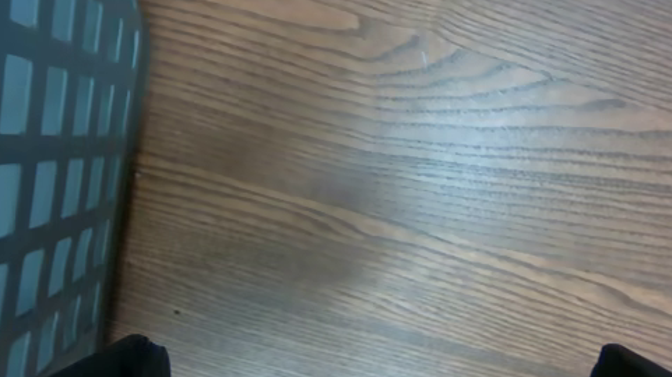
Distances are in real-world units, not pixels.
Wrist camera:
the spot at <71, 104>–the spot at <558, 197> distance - 284 millimetres
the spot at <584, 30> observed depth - 290 millimetres
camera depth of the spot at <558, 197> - 299 millimetres
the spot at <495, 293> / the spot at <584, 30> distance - 188 millimetres
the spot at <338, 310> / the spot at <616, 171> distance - 214 millimetres
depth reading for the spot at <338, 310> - 311 millimetres
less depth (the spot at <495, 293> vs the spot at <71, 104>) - The spot at <71, 104>
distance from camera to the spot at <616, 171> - 296 millimetres
